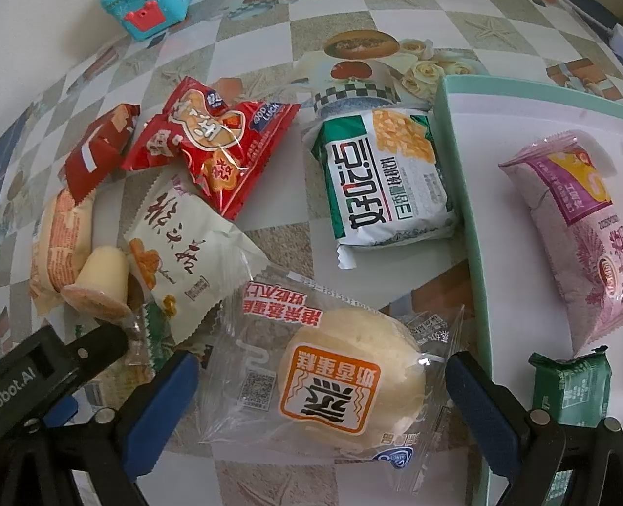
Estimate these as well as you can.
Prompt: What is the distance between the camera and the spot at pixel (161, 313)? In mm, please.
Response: 143mm

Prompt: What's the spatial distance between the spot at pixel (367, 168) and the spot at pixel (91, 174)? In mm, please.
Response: 172mm

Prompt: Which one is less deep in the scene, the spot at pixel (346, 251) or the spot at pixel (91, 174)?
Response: The spot at pixel (346, 251)

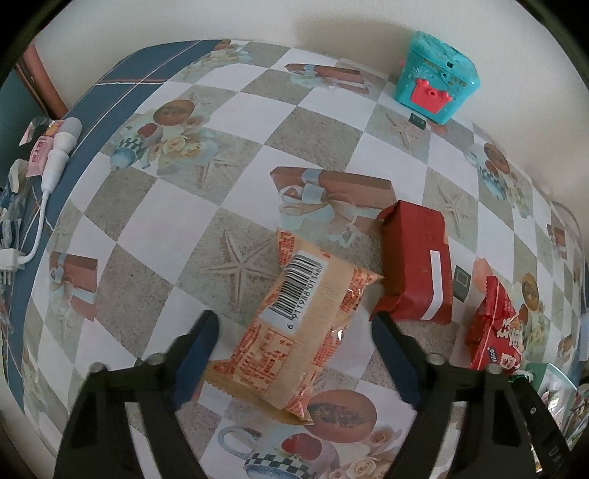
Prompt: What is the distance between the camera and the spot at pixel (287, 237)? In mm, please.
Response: 127mm

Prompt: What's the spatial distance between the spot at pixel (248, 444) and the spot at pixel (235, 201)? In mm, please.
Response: 167mm

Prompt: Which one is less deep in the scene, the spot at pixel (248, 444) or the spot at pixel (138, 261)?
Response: The spot at pixel (248, 444)

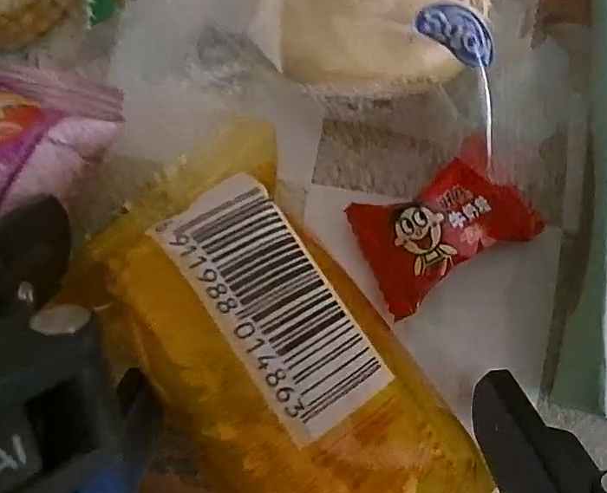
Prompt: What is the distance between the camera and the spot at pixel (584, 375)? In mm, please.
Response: 99mm

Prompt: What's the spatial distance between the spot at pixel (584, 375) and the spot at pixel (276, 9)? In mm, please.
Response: 101mm

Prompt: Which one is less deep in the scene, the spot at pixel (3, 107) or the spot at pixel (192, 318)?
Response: The spot at pixel (192, 318)

